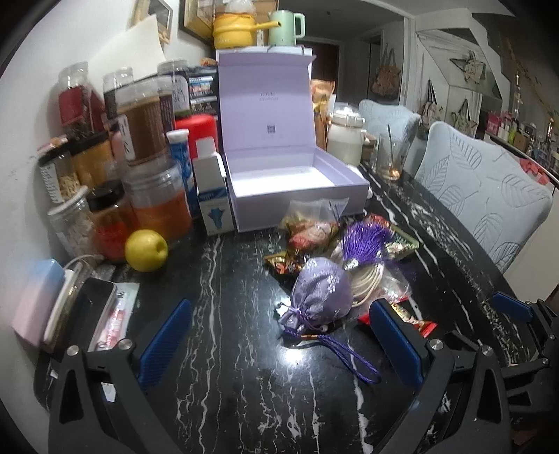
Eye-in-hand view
Is distance camera to pixel [414, 187] smaller than 10 inches?

no

what depth is the yellow apple seen at [146, 250] at

8.6 inches

How much distance separates the camera from the lilac drawstring pouch seen at [321, 297]?

7.1 inches

Looking at this photo, what's the depth of the purple tassel seen at [367, 239]?

9.1 inches

how far away is the purple tassel seen at [367, 239] from the yellow apple seen at [146, 250]

10.2 inches

Kindly provide the distance between the lilac drawstring pouch seen at [321, 297] and the white jar seen at [346, 138].

16.5 inches

